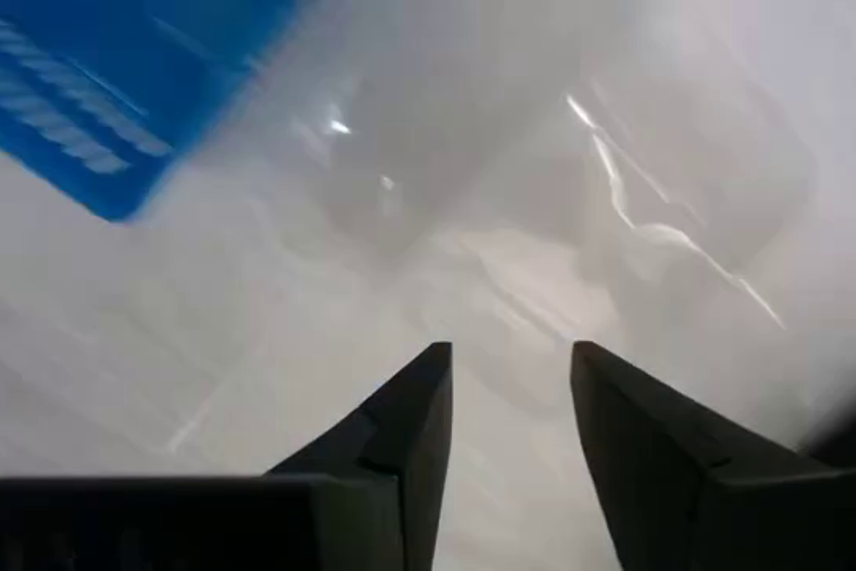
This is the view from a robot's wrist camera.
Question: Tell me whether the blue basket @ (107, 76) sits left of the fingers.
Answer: yes

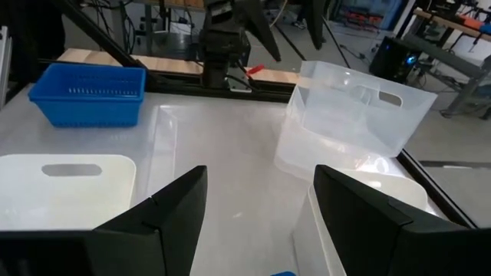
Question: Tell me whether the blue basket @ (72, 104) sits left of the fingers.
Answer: yes

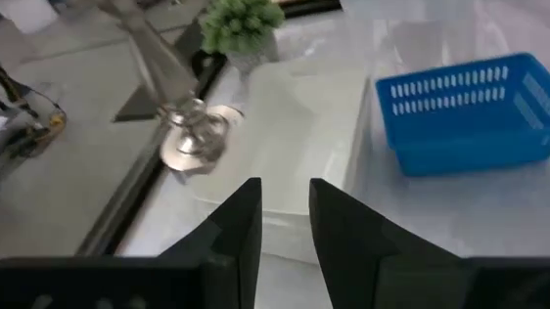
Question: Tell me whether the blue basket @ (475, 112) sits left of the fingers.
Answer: no

